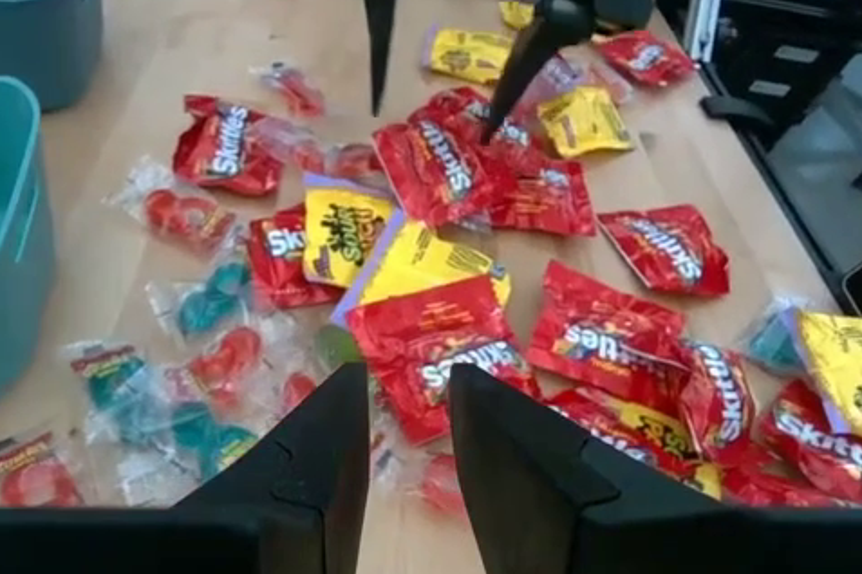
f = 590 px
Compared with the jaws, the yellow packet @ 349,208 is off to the left.
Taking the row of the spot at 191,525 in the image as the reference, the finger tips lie above it.
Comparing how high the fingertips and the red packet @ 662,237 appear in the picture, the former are lower.
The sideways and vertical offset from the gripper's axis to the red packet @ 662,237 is 173 millimeters to the right and 37 millimeters down.
